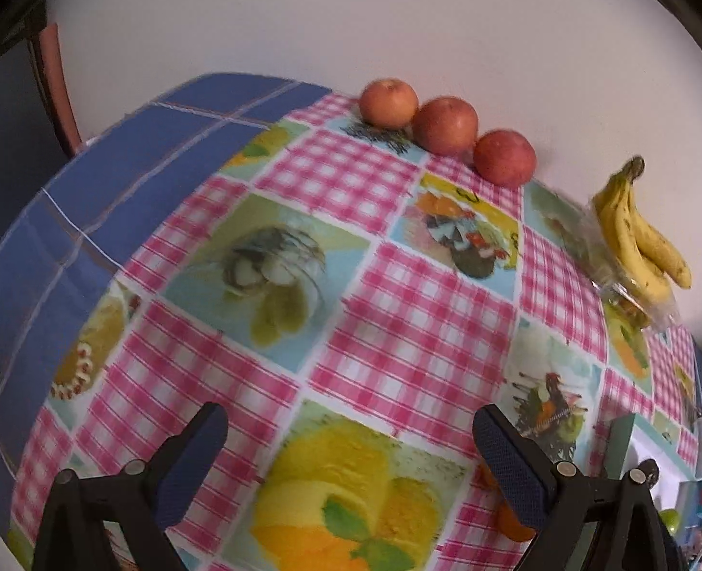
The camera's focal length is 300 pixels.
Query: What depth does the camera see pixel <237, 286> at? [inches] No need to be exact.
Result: 7 inches.
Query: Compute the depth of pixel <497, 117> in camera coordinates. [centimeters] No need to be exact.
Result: 32 centimeters.
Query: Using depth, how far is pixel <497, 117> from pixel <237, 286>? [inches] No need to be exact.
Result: 15 inches.
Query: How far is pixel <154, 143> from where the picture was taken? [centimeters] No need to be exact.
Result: 27 centimeters.
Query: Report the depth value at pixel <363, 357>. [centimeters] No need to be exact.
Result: 18 centimeters.
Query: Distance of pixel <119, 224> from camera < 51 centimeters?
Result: Yes.
